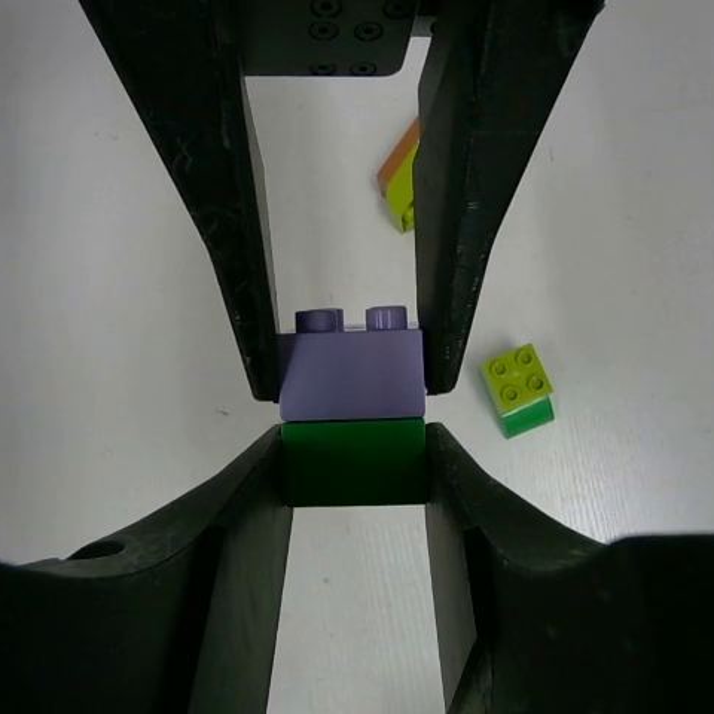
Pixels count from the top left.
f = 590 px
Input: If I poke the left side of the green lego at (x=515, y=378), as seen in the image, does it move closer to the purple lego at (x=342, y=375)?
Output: No
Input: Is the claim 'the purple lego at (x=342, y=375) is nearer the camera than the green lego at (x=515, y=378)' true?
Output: Yes
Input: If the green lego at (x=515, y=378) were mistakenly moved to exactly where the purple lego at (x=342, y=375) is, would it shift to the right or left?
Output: Left
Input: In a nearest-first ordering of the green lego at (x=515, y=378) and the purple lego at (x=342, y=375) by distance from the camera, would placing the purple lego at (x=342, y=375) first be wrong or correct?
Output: Correct
